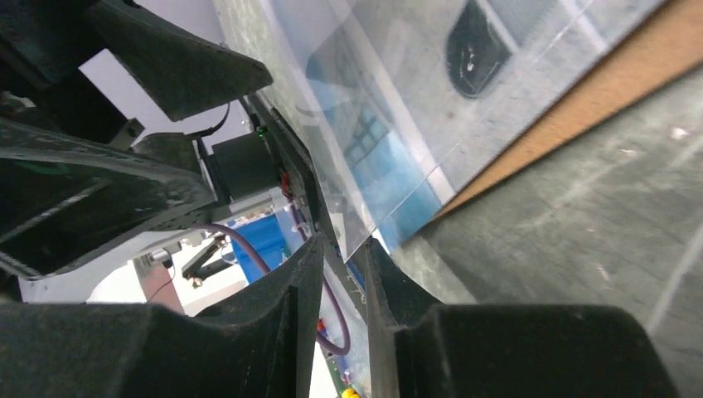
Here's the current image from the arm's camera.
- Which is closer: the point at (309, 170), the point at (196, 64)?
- The point at (196, 64), I think.
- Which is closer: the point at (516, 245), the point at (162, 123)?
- The point at (516, 245), I think.
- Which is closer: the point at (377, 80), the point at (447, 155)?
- The point at (447, 155), I think.
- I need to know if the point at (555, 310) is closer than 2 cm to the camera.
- nope
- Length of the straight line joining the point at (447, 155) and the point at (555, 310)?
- It comes to 7.1 cm.
